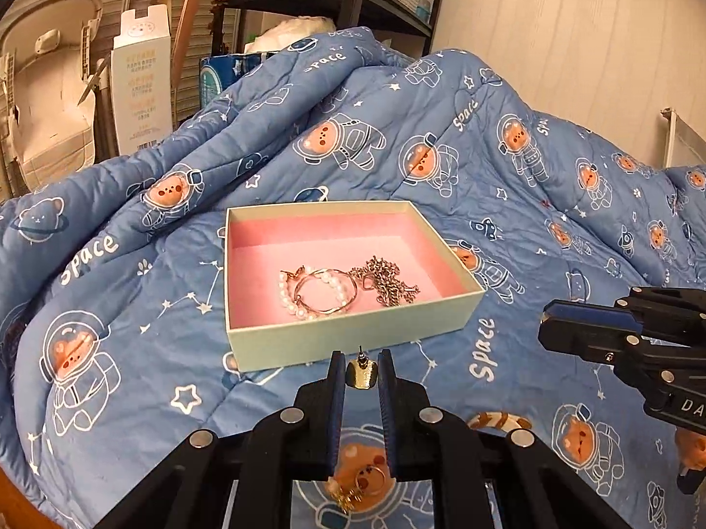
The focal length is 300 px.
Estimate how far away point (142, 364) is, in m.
0.169
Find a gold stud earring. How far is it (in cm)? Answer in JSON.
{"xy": [361, 375], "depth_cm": 12.6}
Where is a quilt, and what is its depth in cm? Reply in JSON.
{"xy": [461, 148], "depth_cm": 40.9}
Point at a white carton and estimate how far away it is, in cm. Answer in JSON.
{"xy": [139, 96], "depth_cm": 33.6}
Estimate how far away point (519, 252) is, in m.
0.386
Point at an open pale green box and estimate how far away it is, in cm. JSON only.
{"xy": [344, 338], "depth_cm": 20.5}
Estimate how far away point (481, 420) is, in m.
0.192
